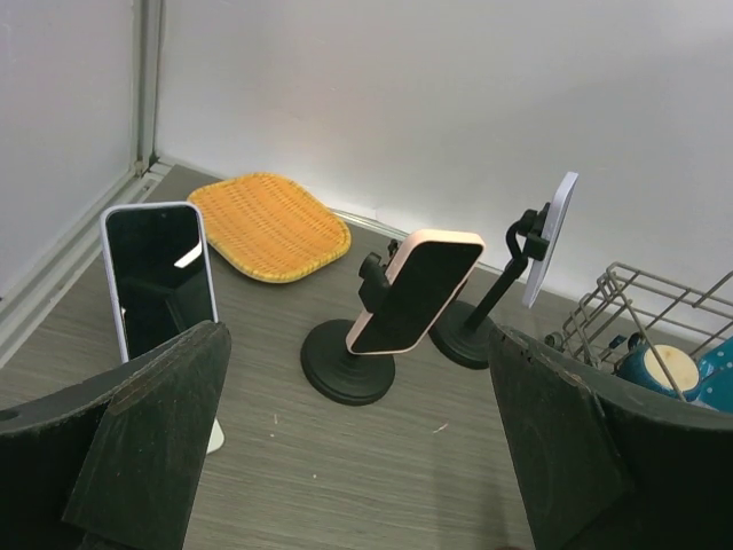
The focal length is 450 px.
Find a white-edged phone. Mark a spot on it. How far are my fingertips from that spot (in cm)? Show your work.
Where the fingertips would meet: pixel (357, 332), depth ≈ 14.9 cm
White-edged phone: pixel (160, 277), depth ≈ 34.8 cm
Forward = object depth − fingertip depth = 34.8 − 14.9 = 19.9 cm
Right of the fingertips ≈ -15.7 cm
Down from the fingertips ≈ -1.8 cm
Total distance = √(forward² + right² + down²) = √(19.9² + (-15.7)² + (-1.8)²) = 25.4 cm
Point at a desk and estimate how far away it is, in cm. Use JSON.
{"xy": [288, 492], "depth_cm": 39.7}
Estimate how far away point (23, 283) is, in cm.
49.2
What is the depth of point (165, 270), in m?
0.350
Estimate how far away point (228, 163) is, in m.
0.719
